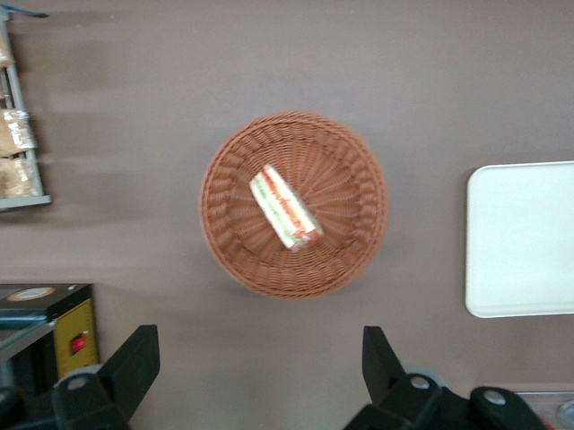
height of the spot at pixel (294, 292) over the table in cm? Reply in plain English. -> Its height is 4.8 cm.
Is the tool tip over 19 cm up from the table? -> Yes
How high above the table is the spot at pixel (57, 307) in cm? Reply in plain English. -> Its height is 9.5 cm.
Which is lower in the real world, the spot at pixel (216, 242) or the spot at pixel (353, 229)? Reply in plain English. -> The spot at pixel (353, 229) is lower.
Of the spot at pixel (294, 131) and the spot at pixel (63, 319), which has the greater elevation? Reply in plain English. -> The spot at pixel (63, 319) is higher.
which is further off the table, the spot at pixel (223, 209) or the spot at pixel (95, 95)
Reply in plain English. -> It's the spot at pixel (223, 209).
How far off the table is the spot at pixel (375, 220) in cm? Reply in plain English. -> Its height is 5.1 cm.
